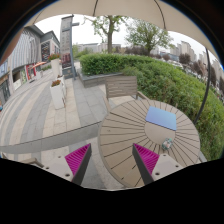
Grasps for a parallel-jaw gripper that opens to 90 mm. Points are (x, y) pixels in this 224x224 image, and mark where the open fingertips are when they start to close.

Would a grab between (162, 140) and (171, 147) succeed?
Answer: Yes

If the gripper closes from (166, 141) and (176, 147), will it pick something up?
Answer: No

